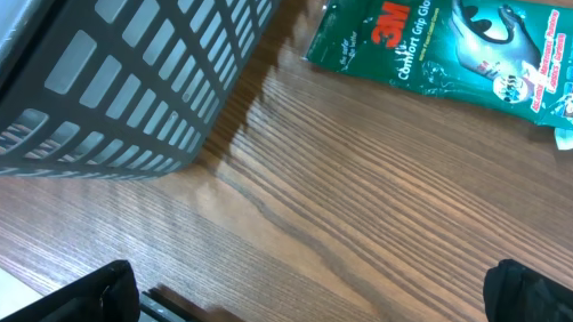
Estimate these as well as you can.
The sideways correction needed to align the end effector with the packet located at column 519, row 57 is 20.4 centimeters right.
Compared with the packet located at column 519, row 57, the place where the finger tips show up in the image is lower.
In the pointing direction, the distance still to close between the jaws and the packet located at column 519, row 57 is 30.4 centimeters.
